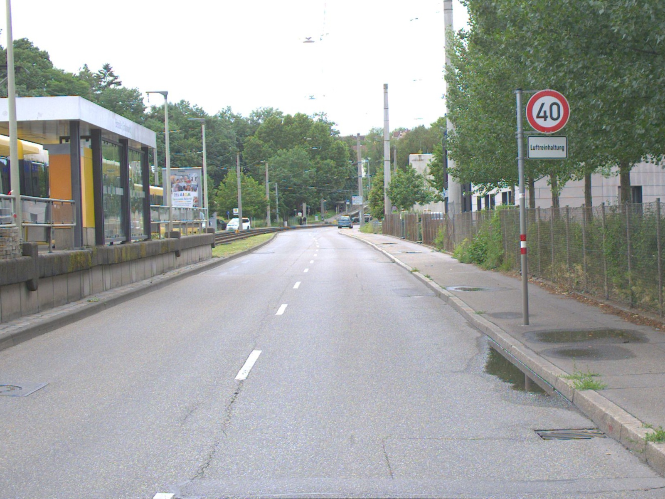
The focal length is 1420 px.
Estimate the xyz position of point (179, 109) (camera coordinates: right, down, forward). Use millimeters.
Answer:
(-4350, -3961, 40551)

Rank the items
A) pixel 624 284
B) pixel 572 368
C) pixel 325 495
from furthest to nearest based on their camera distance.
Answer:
pixel 624 284 > pixel 572 368 > pixel 325 495

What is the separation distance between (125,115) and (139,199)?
3239 mm

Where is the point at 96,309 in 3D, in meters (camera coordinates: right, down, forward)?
(-3.82, 0.96, 23.12)

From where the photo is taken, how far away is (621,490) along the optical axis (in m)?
8.53

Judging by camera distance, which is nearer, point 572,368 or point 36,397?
point 36,397

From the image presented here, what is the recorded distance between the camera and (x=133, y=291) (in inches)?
1111

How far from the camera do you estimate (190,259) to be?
1608 inches

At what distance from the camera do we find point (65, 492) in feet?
28.2

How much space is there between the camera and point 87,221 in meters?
26.1

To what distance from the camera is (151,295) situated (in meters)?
28.9

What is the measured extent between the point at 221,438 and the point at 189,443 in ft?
1.26

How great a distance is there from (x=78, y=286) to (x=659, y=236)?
996cm

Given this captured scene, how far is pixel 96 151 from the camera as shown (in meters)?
27.5

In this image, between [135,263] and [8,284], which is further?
[135,263]

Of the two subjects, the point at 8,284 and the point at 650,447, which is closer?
the point at 650,447

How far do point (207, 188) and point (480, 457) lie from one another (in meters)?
42.7

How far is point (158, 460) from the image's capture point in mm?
9617

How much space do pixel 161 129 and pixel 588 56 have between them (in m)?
19.0

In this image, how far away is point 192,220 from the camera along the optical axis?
43.1 m

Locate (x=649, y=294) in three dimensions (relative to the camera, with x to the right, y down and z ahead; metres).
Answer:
(4.59, 0.65, 20.55)

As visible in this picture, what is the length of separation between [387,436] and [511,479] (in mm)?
1829

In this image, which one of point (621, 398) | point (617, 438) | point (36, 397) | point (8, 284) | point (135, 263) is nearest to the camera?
point (617, 438)
